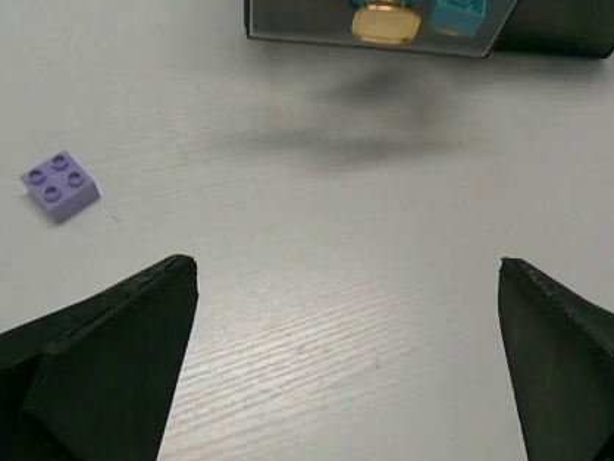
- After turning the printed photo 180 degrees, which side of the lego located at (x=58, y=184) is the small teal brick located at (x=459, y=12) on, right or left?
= left
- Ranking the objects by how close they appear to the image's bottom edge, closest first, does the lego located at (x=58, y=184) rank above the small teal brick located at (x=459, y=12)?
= yes
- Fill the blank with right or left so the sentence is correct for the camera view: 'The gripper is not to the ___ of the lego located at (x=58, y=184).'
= left
